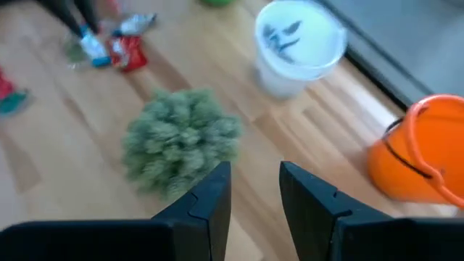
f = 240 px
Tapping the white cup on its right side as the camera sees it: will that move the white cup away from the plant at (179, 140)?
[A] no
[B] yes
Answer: [A] no
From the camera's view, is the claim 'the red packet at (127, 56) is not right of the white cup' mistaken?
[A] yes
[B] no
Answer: [B] no
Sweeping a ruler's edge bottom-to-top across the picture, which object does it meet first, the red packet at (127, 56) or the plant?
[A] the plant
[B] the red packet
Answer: [A] the plant
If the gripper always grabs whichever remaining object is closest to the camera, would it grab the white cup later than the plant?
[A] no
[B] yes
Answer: [B] yes
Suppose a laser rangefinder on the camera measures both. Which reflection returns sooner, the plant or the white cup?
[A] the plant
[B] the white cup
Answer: [A] the plant
